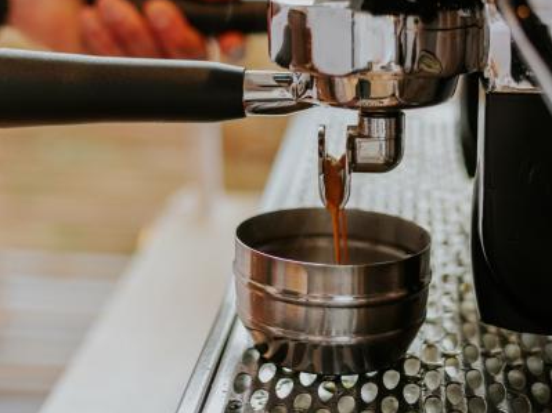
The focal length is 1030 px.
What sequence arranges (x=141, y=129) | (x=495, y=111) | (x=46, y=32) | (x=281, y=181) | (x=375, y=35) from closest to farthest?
(x=375, y=35), (x=495, y=111), (x=281, y=181), (x=46, y=32), (x=141, y=129)

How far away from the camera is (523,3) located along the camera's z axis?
56 centimetres

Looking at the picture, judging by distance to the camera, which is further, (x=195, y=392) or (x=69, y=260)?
(x=69, y=260)

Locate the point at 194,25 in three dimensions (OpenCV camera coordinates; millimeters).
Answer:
(-73, -163, 924)

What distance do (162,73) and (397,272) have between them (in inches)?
6.5

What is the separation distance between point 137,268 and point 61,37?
0.31 metres

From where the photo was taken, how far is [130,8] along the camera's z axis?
37.6 inches

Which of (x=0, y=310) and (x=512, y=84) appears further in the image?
(x=0, y=310)

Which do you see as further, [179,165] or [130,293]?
[179,165]

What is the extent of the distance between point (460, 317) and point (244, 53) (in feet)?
1.35

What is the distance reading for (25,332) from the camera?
2395 mm

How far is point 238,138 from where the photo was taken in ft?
6.96

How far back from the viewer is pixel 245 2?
2.93ft

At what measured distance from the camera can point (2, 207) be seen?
2.31 meters

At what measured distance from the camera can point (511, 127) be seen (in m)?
0.56

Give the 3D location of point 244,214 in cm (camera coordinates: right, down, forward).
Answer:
(-5, 1, 163)

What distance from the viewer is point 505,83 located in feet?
1.79

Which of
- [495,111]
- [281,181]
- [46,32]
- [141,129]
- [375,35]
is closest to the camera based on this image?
[375,35]

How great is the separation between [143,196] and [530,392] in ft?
5.77

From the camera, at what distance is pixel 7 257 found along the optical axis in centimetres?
235

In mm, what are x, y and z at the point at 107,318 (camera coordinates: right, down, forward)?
(-171, 113, 1054)

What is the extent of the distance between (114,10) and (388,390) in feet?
1.80

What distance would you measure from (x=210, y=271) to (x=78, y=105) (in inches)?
28.6
